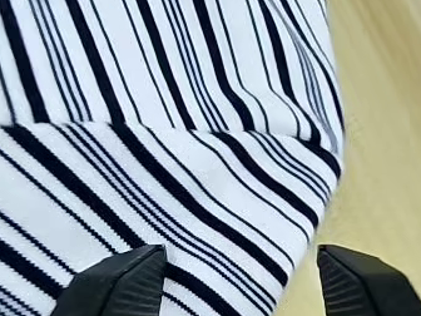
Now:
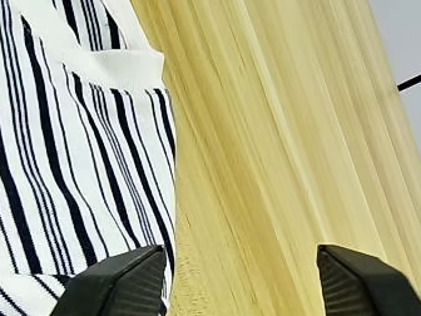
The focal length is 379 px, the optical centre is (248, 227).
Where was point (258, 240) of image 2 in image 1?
out of view
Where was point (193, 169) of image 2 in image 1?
[348, 15]
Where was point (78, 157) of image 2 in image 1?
[230, 2]
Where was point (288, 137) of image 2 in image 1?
out of view
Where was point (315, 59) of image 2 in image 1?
out of view
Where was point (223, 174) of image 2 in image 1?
[382, 20]
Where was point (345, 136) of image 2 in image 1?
out of view
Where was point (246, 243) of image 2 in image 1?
out of view
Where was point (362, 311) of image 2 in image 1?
on the gripper
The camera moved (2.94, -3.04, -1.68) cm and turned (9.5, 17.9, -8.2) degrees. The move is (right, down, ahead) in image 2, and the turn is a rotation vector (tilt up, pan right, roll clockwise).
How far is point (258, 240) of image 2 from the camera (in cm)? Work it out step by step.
Match in image 1: out of view, so can't triangulate
Estimated depth: about 24.0 cm
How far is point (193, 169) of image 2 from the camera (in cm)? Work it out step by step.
Match in image 1: (348, 15)
Lens distortion: small
Without the rotation = (348, 15) rotated by (-9.5, -17.9, 8.2) degrees = (247, 104)
Parallax in y = 104 - 169 = -65 px
Pixels from centre = 104 - 227 = -123 px
Depth = (focal length * move down - pixels from centre * move ahead) / parallax = (379 * (-3.04) - (-123) * (-1.68)) / (-65) = (-1152.16 - 206.64) / (-65) = -1358.8 / (-65) = 20.9 cm
